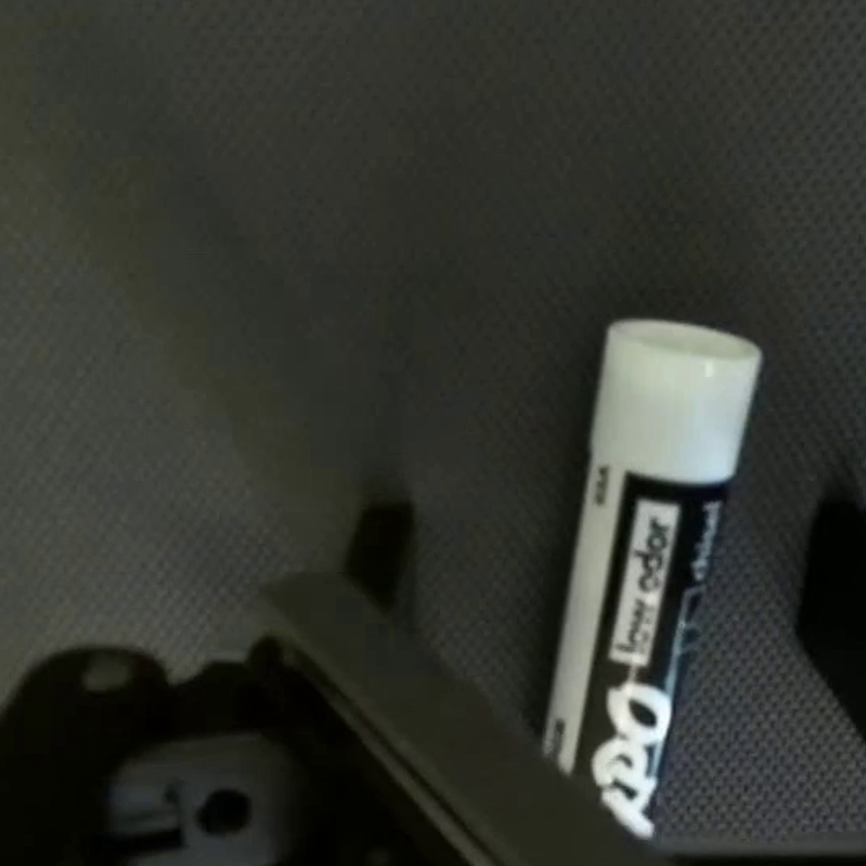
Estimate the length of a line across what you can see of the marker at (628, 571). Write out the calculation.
Real span ≈ 1.7 cm
Opposite edges: (572, 559), (704, 589)
Span in the image = √((704 − 572)² + (589 − 559)²) = 135 px
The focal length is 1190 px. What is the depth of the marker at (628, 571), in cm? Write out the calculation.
Depth = focal length × real span ÷ span in the image = 1190 × 1.7 ÷ 135 = 15.0 cm
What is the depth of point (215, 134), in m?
0.149
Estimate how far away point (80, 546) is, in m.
0.162
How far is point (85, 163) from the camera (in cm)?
14.9
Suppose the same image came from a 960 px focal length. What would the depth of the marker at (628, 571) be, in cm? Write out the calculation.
Depth = focal length × real span ÷ span in the image = 960 × 1.7 ÷ 135 = 12.1 cm
